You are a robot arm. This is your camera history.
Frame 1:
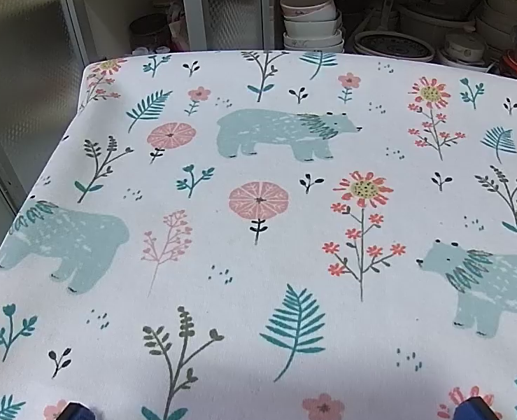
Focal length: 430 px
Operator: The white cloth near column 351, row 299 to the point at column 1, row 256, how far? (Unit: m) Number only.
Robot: 0.132
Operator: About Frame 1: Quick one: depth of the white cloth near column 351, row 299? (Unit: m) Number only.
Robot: 0.134
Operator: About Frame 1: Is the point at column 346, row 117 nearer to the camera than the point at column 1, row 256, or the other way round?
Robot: point at column 1, row 256
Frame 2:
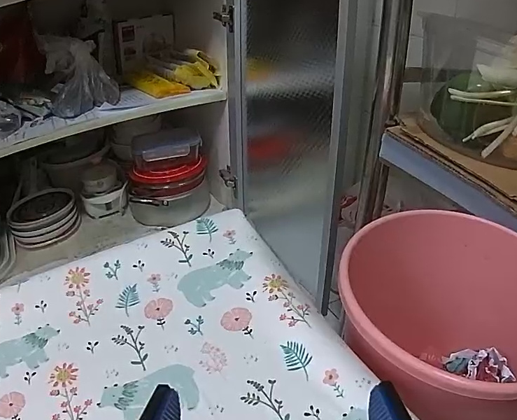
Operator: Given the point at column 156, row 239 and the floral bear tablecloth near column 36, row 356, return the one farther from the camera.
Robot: point at column 156, row 239
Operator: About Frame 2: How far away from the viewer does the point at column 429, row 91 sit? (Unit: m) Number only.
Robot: 0.501
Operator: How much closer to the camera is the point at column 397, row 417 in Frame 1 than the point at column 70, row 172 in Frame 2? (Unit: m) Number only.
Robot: 1.078
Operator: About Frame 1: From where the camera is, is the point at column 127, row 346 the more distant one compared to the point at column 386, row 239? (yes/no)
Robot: no
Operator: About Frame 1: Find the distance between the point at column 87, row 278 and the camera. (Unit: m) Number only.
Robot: 0.144
